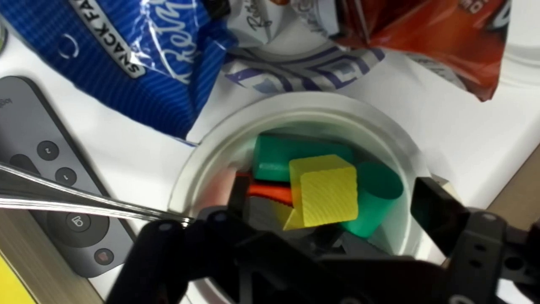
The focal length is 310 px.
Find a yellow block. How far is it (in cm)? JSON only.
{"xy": [329, 196], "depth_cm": 16.2}
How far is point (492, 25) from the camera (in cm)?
12.5
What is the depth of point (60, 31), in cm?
11.1
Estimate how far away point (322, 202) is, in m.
0.162
